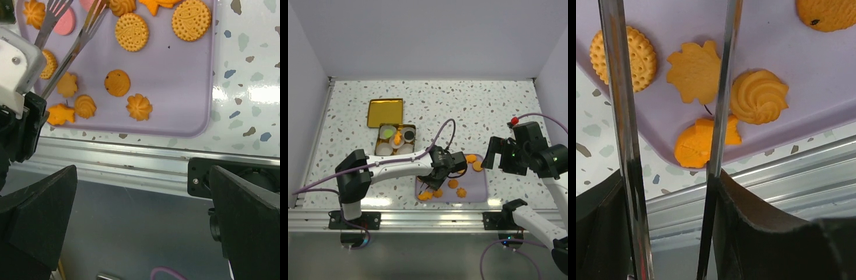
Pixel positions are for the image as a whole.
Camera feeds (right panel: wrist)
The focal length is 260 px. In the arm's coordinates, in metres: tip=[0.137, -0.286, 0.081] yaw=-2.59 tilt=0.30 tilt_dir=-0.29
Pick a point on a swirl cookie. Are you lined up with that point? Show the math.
Swirl cookie: pixel (760, 96)
Going straight down, the gripper lands at: (692, 105)
Offset right in the picture ≈ 0.047 m
Offset up in the picture ≈ 0.021 m
Picture right, in the arm's axes = (cos(yaw), sin(yaw)) = (cos(-2.59), sin(-2.59)) = (-0.852, -0.524)
Picture up, in the arm's axes = (-sin(yaw), cos(yaw)) = (0.524, -0.852)
Move = offset right × picture right + offset up × picture up = 0.047 × (-0.852, -0.524) + 0.021 × (0.524, -0.852) = (-0.029, -0.043) m
Target = tip + move = (0.137, -0.286) + (-0.029, -0.043) = (0.108, -0.329) m
Length of the move = √((-0.029)² + (-0.043)²) = 0.052 m
Lined up (within 0.02 m)? 0.052 ≥ 0.02, so no
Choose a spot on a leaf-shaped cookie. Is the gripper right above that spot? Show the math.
Leaf-shaped cookie: pixel (696, 70)
Going straight down, the gripper lands at: (692, 105)
Offset right in the picture ≈ 0.004 m
Offset up in the picture ≈ 0.035 m
Picture right, in the arm's axes = (cos(yaw), sin(yaw)) = (cos(-2.59), sin(-2.59)) = (-0.852, -0.524)
Picture up, in the arm's axes = (-sin(yaw), cos(yaw)) = (0.524, -0.852)
Move = offset right × picture right + offset up × picture up = 0.004 × (-0.852, -0.524) + 0.035 × (0.524, -0.852) = (0.015, -0.032) m
Target = tip + move = (0.137, -0.286) + (0.015, -0.032) = (0.152, -0.318) m
Length of the move = √(0.015² + (-0.032)²) = 0.035 m
Lined up (within 0.02 m)? 0.035 ≥ 0.02, so no
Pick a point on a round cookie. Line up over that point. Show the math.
Round cookie: pixel (640, 58)
Going straight down, the gripper lands at: (692, 105)
Offset right in the picture ≈ -0.035 m
Offset up in the picture ≈ 0.039 m
Picture right, in the arm's axes = (cos(yaw), sin(yaw)) = (cos(-2.59), sin(-2.59)) = (-0.852, -0.524)
Picture up, in the arm's axes = (-sin(yaw), cos(yaw)) = (0.524, -0.852)
Move = offset right × picture right + offset up × picture up = -0.035 × (-0.852, -0.524) + 0.039 × (0.524, -0.852) = (0.050, -0.015) m
Target = tip + move = (0.137, -0.286) + (0.050, -0.015) = (0.187, -0.301) m
Length of the move = √(0.050² + (-0.015)²) = 0.052 m
Lined up to begin with (within 0.02 m)? 0.052 ≥ 0.02, so no
